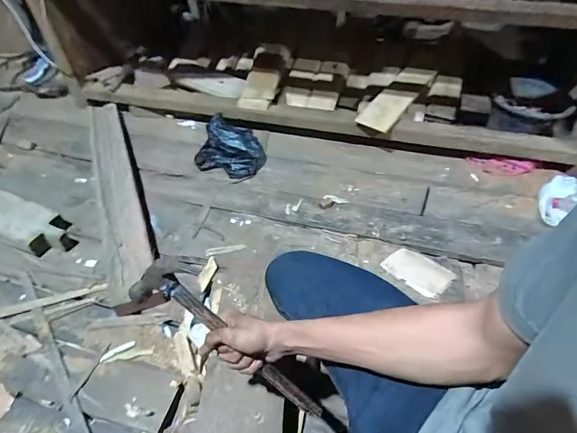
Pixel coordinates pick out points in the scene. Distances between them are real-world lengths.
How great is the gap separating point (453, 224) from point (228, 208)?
63.3cm

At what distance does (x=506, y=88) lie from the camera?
1.23 metres

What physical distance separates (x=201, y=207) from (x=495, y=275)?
31.23 inches

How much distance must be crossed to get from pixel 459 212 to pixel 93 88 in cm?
133.6

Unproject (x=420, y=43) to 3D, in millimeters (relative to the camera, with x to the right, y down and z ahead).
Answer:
(577, -757, 1613)

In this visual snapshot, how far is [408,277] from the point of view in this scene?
900mm

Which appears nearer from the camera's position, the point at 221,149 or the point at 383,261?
the point at 383,261

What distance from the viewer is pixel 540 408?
25.5 centimetres

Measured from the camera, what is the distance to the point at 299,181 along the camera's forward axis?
1.17 meters

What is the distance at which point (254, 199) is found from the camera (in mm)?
1089

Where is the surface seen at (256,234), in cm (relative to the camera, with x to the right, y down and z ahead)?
(-8.8, 4.9, 100.5)

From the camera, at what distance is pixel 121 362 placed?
744 mm

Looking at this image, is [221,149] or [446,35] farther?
[446,35]

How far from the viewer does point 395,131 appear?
1.18 metres

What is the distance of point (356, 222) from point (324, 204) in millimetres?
109

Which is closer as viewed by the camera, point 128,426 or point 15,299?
point 128,426

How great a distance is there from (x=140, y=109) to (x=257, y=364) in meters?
1.16

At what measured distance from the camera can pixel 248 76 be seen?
4.285ft

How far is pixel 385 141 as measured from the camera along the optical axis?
121.3cm

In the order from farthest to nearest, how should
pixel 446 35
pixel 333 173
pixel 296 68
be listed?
1. pixel 446 35
2. pixel 296 68
3. pixel 333 173

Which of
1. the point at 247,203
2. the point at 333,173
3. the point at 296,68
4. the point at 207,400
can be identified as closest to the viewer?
the point at 207,400

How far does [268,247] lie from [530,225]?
718 millimetres

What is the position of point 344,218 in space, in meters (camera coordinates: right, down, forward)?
(0.156, 0.006, 1.038)
